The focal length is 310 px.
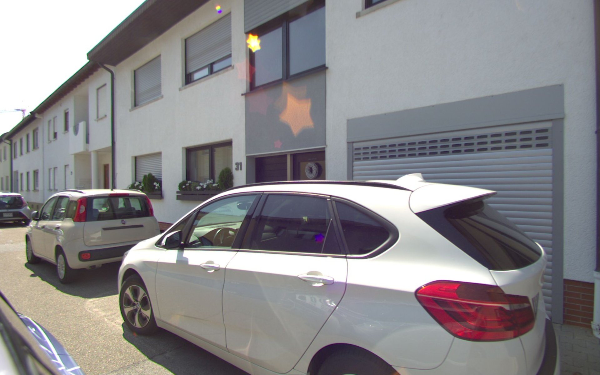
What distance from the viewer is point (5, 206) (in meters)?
13.7

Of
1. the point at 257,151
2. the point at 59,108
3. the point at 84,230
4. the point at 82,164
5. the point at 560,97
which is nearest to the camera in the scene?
the point at 560,97

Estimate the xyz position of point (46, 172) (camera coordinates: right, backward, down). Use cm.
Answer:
(-1551, -1940, -81)

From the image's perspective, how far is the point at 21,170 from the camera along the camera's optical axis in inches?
993

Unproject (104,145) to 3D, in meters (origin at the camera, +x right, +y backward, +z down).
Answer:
(-7.56, -12.37, -1.57)

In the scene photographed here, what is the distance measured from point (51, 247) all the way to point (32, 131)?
2265 cm

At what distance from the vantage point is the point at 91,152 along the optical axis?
44.4 feet

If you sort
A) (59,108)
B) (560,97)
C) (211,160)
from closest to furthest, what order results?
(560,97)
(211,160)
(59,108)

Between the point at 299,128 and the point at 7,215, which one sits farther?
the point at 7,215

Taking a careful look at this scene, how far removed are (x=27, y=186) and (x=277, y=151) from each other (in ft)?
87.4

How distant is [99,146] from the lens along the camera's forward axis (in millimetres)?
12702

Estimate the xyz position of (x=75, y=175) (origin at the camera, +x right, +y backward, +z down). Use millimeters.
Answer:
(-10801, -15308, -526)

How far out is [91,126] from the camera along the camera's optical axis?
15836mm

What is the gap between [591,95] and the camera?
3098 mm

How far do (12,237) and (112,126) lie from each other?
15.8 feet

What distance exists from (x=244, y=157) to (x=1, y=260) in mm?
5823

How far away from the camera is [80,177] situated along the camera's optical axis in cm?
1547

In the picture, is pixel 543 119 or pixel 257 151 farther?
pixel 257 151

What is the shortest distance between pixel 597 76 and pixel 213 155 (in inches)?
268

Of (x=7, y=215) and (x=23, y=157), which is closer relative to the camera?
(x=7, y=215)

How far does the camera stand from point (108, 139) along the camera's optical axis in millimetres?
12065

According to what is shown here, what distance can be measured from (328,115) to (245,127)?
2.09m

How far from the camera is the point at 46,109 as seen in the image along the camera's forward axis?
1832cm
